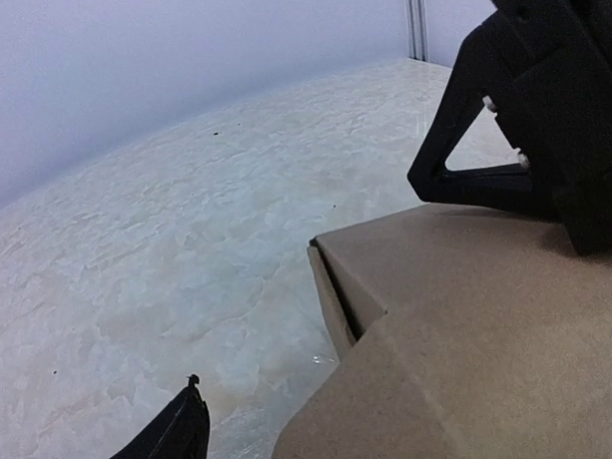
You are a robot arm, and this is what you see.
(1) how about pixel x=81, y=161, is it farther than 20 centimeters from the camera
Solution: Yes.
(2) how about pixel x=232, y=134, is it farther than 70 centimeters from the camera
Solution: No.
(3) how about pixel x=73, y=98, is it farther than 20 centimeters from the camera
Solution: Yes.
(4) how about pixel x=257, y=300, is it farther than 10 centimeters from the camera
Solution: Yes.
